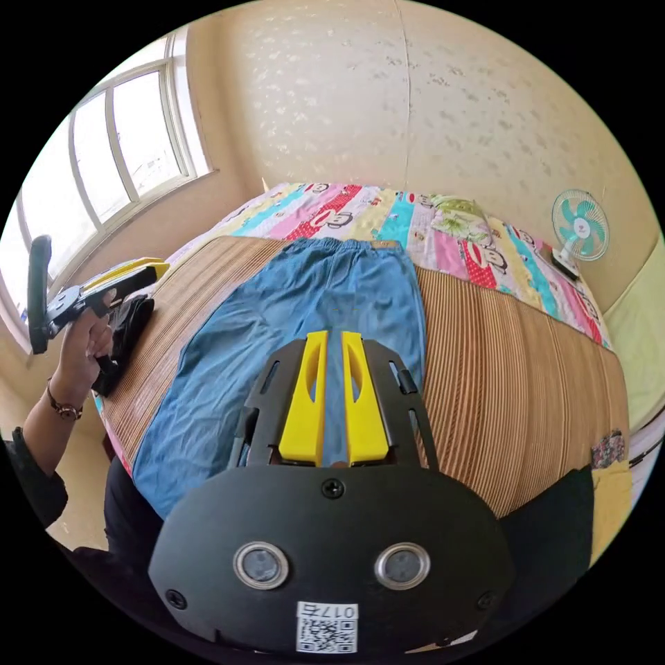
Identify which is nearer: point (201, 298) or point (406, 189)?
point (201, 298)

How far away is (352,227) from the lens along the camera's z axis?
720 millimetres

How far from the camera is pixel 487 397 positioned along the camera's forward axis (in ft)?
1.052

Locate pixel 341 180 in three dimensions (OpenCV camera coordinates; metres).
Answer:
(0.056, -1.108, 1.094)

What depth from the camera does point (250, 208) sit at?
3.184 feet

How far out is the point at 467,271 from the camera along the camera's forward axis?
54.3cm

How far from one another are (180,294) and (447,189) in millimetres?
1520

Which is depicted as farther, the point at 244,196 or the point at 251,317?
the point at 244,196

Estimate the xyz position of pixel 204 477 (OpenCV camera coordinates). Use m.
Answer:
(-0.245, 0.261, 0.265)

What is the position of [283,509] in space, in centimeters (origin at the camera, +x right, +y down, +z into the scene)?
(-1.3, 4.4, 3.9)

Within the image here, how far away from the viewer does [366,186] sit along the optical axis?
3.489ft

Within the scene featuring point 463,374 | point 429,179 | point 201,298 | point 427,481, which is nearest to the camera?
point 427,481

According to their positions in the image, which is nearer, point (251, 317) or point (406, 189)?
point (251, 317)

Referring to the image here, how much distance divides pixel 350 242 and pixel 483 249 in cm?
58.2

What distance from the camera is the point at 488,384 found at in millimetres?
335

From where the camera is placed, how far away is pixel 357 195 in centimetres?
95.9

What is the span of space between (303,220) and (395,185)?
2.451ft

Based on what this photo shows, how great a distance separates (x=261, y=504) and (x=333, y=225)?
87.4 cm

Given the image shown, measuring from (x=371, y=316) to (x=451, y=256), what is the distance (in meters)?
0.448

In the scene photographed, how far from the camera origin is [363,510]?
0.127ft

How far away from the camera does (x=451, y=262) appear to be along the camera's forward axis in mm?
572

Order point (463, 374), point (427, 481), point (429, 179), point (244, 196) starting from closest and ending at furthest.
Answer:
point (427, 481)
point (463, 374)
point (429, 179)
point (244, 196)

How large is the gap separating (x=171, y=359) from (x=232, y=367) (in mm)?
215
